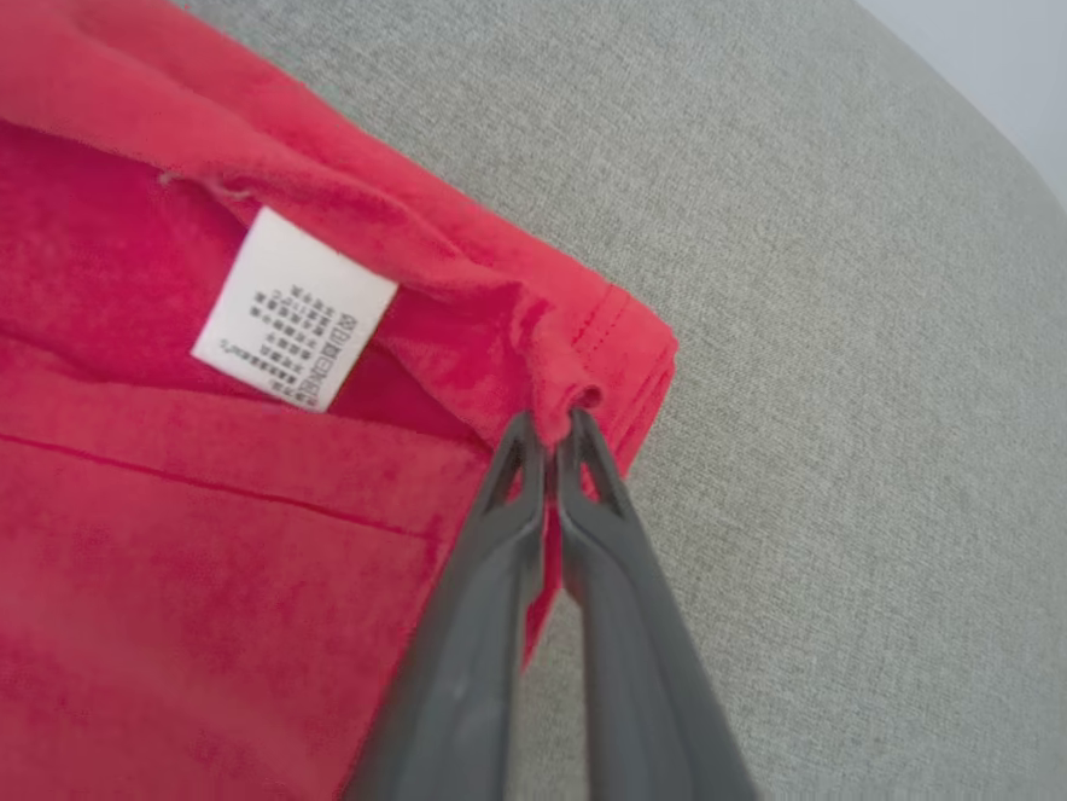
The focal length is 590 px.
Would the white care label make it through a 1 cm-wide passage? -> Nope.
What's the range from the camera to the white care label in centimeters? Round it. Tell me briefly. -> Along the camera's viewing axis, the white care label is 11 cm out.
